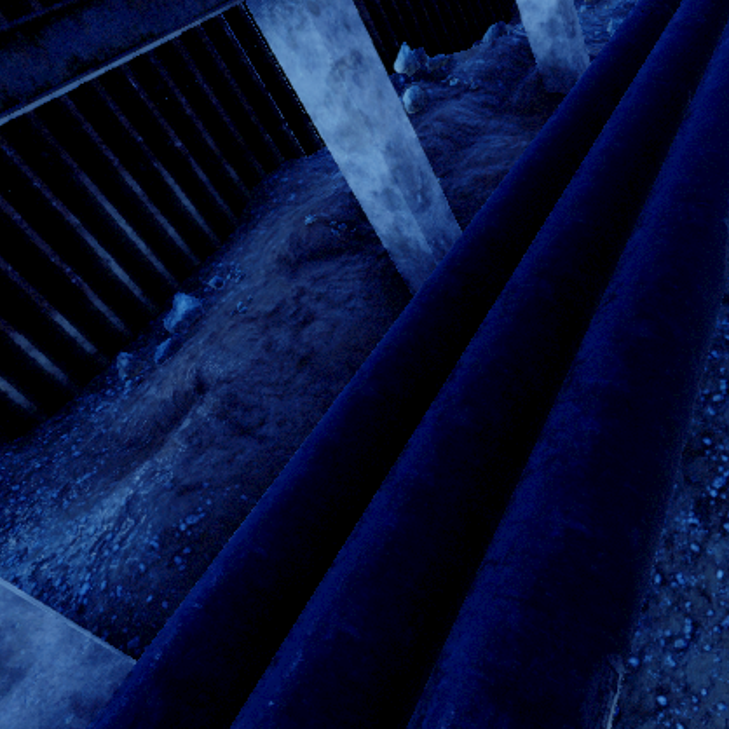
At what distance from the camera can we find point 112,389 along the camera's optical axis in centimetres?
749

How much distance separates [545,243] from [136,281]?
6.33 meters

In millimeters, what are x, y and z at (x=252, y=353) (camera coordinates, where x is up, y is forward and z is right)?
(128, 6533, -1228)

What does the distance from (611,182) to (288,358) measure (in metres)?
3.81

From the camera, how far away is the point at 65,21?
150 inches

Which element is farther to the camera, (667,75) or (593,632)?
(667,75)

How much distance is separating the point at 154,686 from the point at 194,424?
11.3 ft

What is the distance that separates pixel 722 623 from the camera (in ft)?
11.4

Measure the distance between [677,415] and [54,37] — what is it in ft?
14.1

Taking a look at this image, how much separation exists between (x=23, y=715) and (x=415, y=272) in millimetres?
4892

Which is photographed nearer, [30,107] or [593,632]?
[593,632]

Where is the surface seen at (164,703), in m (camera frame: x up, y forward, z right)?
(-1.57, 2.72, -0.90)

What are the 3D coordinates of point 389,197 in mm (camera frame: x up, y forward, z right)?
(1710, 5745, 291)

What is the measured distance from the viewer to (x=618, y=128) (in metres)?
4.87

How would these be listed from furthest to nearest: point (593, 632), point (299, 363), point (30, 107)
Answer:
point (299, 363)
point (30, 107)
point (593, 632)

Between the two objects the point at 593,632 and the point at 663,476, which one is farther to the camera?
the point at 663,476

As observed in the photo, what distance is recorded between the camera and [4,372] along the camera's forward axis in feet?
24.1

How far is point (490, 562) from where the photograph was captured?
7.57 feet

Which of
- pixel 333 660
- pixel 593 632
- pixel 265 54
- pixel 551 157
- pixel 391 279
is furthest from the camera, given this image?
pixel 265 54

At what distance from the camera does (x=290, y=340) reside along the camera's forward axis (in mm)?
6562

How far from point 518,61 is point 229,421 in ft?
27.8

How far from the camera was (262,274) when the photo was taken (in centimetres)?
773

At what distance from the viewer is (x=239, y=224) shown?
9.43m
